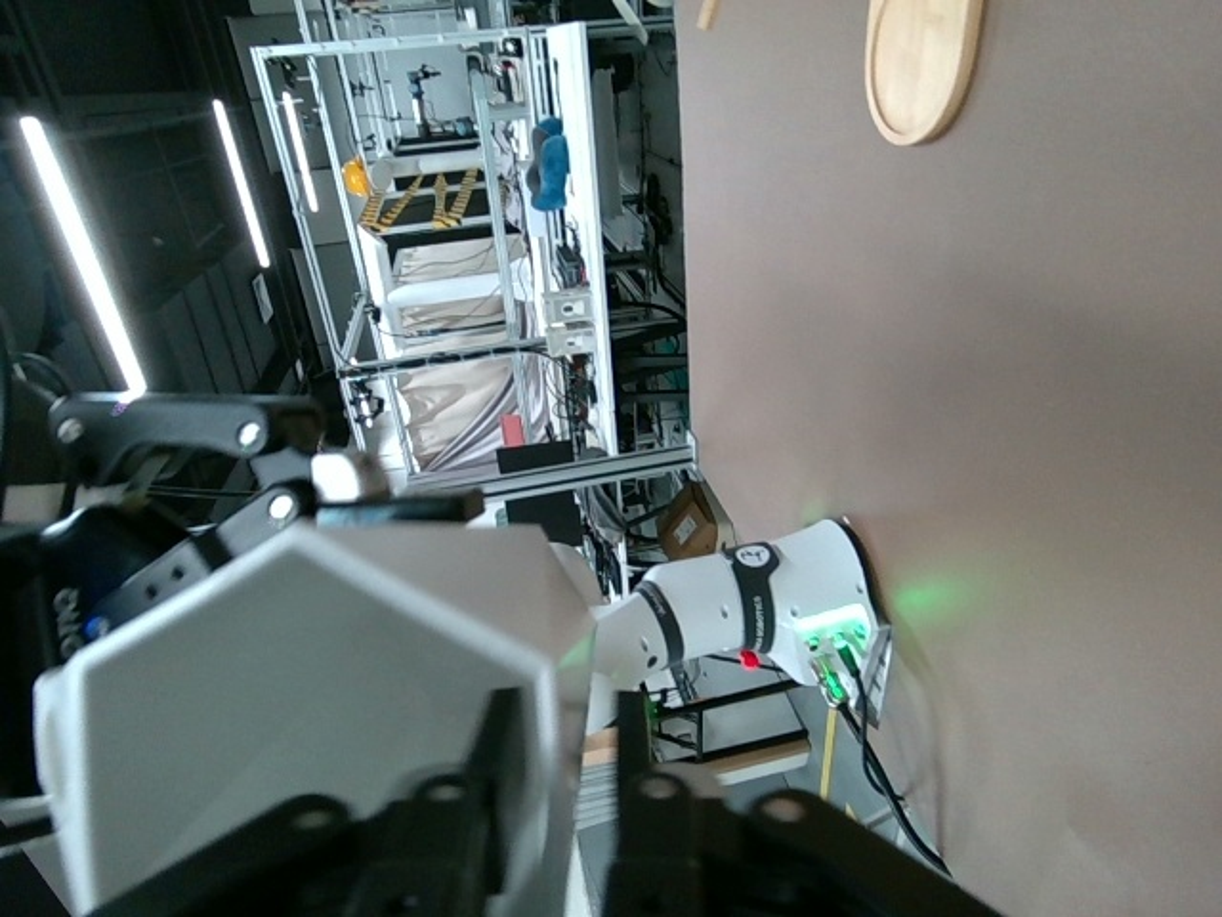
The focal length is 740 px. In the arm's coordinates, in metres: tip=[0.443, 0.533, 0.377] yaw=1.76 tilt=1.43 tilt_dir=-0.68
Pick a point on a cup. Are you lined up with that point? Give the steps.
Cup: at (287, 709)
Spot straight below the gripper: (577, 728)
Error right in the picture ≈ -0.008 m
Error up in the picture ≈ 0.018 m
Picture right, in the arm's axes = (cos(yaw), sin(yaw)) = (cos(1.76), sin(1.76)) = (-0.188, 0.982)
Picture up, in the arm's axes = (-sin(yaw), cos(yaw)) = (-0.982, -0.188)
Move = error right × picture right + error up × picture up = -0.008 × (-0.188, 0.982) + 0.018 × (-0.982, -0.188) = (-0.016, -0.011) m
Goal = tip + move = (0.443, 0.533) + (-0.016, -0.011) = (0.427, 0.522) m
Length of the move = √((-0.016)² + (-0.011)²) = 0.019 m
Lined up (within 0.02 m)? 0.019 < 0.02, so yes
